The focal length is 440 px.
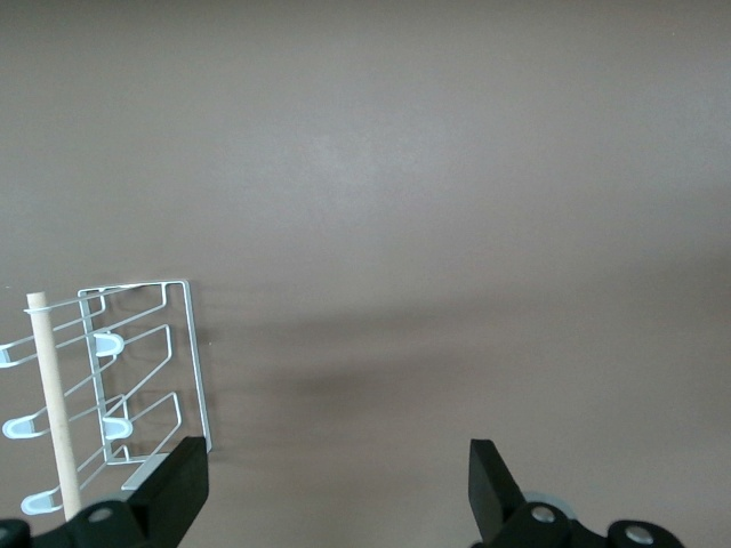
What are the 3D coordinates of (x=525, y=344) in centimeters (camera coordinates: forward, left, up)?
(55.6, -19.7, -8.2)

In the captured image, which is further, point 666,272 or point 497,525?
point 666,272

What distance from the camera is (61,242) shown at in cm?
53.0

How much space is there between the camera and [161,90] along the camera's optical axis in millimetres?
507

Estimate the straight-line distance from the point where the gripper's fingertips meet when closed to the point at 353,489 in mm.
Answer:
467

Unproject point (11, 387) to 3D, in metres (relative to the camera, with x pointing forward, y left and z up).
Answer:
(0.556, 0.453, -0.138)

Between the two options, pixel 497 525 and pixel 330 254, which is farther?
pixel 330 254

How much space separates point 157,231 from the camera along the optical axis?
0.529 metres

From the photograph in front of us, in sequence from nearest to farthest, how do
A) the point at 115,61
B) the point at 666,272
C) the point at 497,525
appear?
the point at 497,525 → the point at 115,61 → the point at 666,272

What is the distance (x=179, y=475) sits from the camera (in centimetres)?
12.8

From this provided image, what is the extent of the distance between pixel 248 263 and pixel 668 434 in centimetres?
58.6

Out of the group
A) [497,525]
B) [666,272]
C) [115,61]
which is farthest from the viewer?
[666,272]

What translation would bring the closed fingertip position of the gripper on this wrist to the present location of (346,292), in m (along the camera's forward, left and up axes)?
(0.379, 0.017, 0.045)

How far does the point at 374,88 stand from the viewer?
51.0 centimetres

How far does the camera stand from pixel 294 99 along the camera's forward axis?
51.0 centimetres

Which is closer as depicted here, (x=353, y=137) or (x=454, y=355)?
(x=353, y=137)

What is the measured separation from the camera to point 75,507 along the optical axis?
40.2cm

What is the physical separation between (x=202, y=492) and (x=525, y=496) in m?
0.552

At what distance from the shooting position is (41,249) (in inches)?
20.89

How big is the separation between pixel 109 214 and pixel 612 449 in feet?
2.305

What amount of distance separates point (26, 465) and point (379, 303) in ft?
1.645

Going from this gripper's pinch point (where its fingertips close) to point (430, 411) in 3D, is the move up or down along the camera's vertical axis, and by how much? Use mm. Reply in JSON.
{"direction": "down", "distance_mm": 108}

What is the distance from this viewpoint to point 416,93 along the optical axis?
1.678 feet

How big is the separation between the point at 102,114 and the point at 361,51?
0.309 meters

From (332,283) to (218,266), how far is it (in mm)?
140

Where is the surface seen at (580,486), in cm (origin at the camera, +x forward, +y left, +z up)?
(58.4, -28.2, -27.7)

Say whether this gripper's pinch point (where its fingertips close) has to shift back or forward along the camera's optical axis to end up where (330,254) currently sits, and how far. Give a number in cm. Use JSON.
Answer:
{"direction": "forward", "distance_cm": 37.2}
